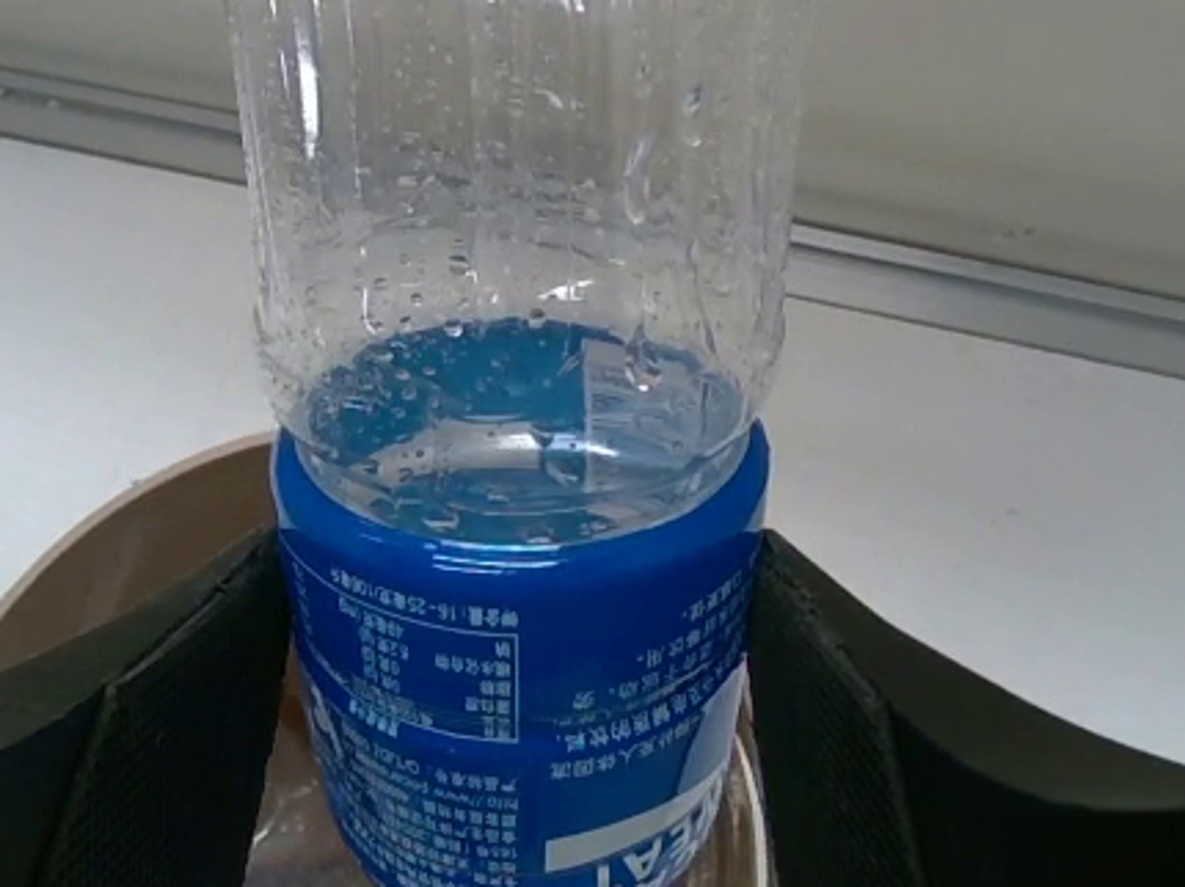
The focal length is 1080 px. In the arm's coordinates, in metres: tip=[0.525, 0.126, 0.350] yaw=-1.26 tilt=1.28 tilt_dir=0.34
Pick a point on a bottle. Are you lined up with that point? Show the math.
Bottle: pixel (508, 670)
Spot straight below the gripper: (520, 555)
Gap right in the picture ≈ 0.003 m
Gap up in the picture ≈ -0.021 m
Picture right, in the arm's axes = (cos(yaw), sin(yaw)) = (cos(-1.26), sin(-1.26)) = (0.306, -0.952)
Picture up, in the arm's axes = (-sin(yaw), cos(yaw)) = (0.952, 0.306)
Move = gap right * picture right + gap up * picture up = 0.003 * (0.306, -0.952) + (-0.021) * (0.952, 0.306) = (-0.019, -0.009) m
Target = tip + move = (0.525, 0.126) + (-0.019, -0.009) = (0.506, 0.117) m
Distance to move = sqrt((-0.019)^2 + (-0.009)^2) = 0.021 m
Lined up (within 0.02 m)? 0.021 >= 0.02, so no
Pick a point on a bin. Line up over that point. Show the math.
Bin: pixel (97, 557)
Spot straight below the gripper: (520, 555)
Gap right in the picture ≈ -0.111 m
Gap up in the picture ≈ 0.026 m
Picture right, in the arm's axes = (cos(yaw), sin(yaw)) = (cos(-1.26), sin(-1.26)) = (0.306, -0.952)
Picture up, in the arm's axes = (-sin(yaw), cos(yaw)) = (0.952, 0.306)
Move = gap right * picture right + gap up * picture up = -0.111 * (0.306, -0.952) + 0.026 * (0.952, 0.306) = (-0.009, 0.114) m
Target = tip + move = (0.525, 0.126) + (-0.009, 0.114) = (0.516, 0.240) m
Distance to move = sqrt((-0.009)^2 + 0.114^2) = 0.114 m
Lined up already (within 0.02 m)? 0.114 >= 0.02, so no
